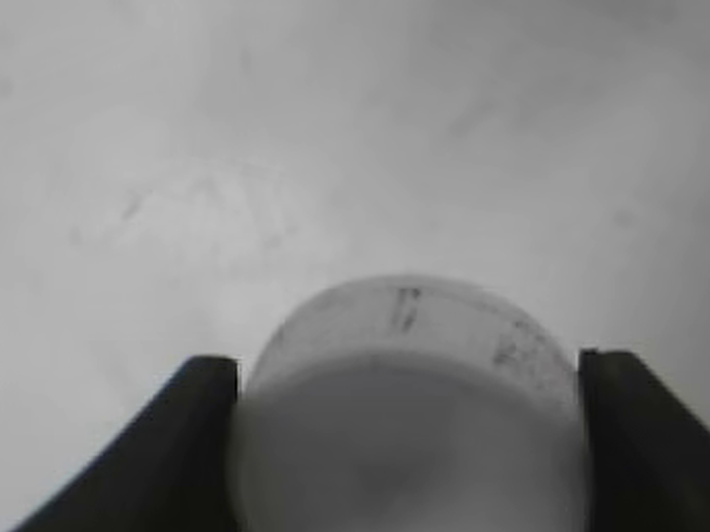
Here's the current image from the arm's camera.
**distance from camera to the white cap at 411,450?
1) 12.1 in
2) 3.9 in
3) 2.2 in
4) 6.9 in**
2

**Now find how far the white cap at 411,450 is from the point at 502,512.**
0.4 in

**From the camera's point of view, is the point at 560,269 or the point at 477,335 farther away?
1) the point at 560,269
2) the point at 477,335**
1

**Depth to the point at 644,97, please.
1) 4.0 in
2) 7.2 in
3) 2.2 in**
2

